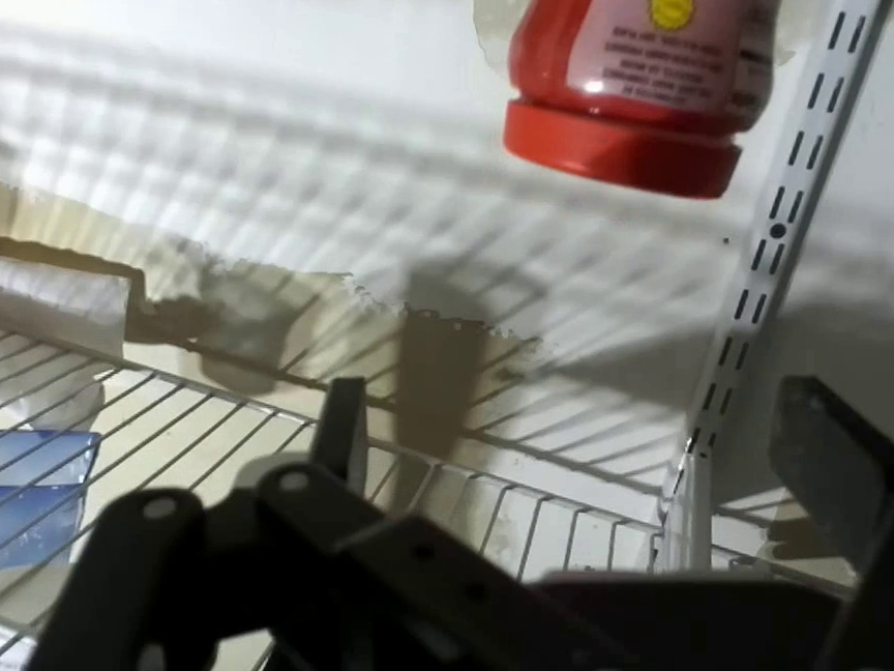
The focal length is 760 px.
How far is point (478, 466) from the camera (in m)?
0.557
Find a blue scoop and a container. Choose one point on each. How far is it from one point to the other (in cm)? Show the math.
Blue scoop: at (21, 494), depth ≈ 44.7 cm
Container: at (643, 50), depth ≈ 17.7 cm
Gap in the image plane ≈ 33.7 cm
Depth gap = 44.7 - 17.7 = 27.0 cm
Total distance = sqrt(gap in the image plane^2 + depth gap^2) = sqrt(33.7^2 + 27.0^2) = 43.2 cm
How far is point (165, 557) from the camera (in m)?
0.097
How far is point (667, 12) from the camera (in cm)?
17.6
